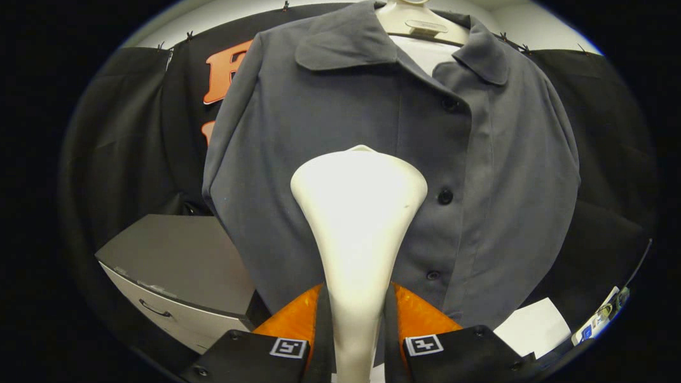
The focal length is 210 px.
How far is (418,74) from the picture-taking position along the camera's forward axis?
5.34 inches

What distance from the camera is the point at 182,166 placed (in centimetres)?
84.5

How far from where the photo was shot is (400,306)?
9.6 centimetres

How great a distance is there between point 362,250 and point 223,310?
233 mm

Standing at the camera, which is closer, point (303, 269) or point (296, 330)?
point (296, 330)

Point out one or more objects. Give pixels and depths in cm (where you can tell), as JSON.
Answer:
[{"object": "white sheet", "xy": [533, 326]}, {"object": "grey cabinet", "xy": [180, 263]}, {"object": "grey button-up shirt", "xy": [504, 174], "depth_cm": 15.9}, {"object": "white garment steamer", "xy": [358, 218], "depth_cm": 12.7}, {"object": "pale hanger", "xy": [412, 18]}]

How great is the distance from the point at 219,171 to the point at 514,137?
0.28 meters

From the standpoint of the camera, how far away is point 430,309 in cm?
8.7

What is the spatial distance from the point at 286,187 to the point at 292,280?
10.4 centimetres

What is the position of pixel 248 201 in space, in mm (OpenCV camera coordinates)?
(-82, 10, 172)

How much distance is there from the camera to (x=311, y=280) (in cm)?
18.3

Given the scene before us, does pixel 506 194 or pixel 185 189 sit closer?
pixel 506 194

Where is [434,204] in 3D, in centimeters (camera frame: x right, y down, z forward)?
(8.0, 1.2, 16.5)

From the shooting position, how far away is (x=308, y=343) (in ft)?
0.21

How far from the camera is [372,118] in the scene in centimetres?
16.3

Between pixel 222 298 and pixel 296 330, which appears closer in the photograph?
pixel 296 330

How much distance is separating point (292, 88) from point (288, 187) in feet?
0.34

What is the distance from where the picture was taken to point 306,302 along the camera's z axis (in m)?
0.10
